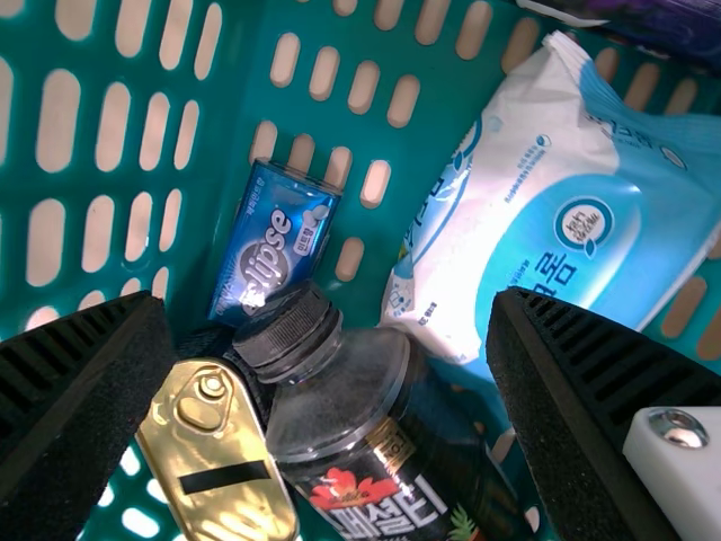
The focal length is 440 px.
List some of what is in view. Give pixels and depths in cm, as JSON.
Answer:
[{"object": "gold can", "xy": [220, 452], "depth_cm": 18.6}, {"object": "wipes pack", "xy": [552, 203], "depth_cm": 15.8}, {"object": "blue box", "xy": [272, 241], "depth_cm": 18.4}, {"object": "bottle", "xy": [366, 433], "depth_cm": 14.9}]

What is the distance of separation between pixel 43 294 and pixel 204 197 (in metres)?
0.077

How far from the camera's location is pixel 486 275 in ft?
0.549

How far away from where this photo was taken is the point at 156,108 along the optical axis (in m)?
0.142

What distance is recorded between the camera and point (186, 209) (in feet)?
0.587

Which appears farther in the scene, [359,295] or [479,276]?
[359,295]

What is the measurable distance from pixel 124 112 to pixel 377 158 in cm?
10.1

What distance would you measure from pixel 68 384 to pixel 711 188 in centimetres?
19.3

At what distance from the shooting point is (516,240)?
0.163 m

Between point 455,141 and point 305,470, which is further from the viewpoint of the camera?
point 455,141

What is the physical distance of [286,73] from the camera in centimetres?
18.7

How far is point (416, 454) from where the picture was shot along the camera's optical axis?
6.06 inches

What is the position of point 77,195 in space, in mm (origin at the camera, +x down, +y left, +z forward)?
(-19, 81, 125)

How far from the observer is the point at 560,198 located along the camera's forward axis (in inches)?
6.16

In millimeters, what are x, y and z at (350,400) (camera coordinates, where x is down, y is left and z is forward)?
(48, 3, 154)

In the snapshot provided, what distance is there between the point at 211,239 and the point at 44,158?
0.096 meters

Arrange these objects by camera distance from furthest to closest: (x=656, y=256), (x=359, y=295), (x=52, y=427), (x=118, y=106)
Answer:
(x=359, y=295) → (x=656, y=256) → (x=118, y=106) → (x=52, y=427)

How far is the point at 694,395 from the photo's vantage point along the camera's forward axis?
0.237 feet
